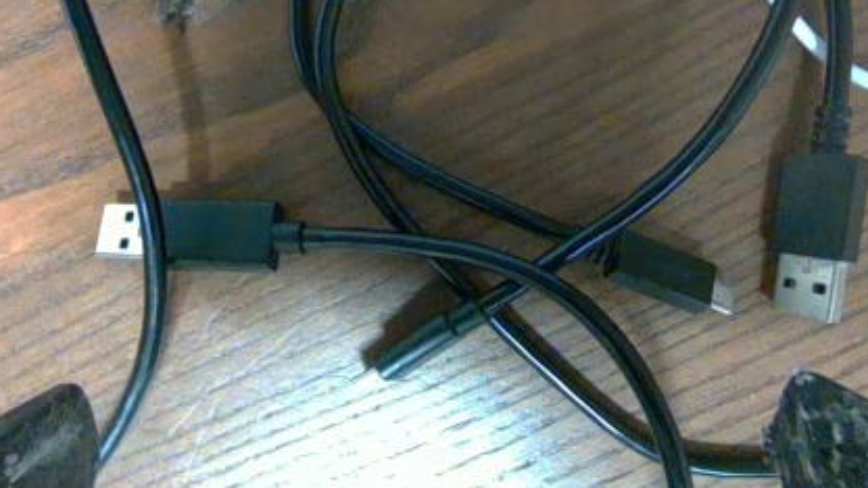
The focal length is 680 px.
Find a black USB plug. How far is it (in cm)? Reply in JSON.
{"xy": [827, 176], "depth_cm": 13.3}
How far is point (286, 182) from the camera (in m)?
0.150
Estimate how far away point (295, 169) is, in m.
0.150
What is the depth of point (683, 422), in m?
0.145
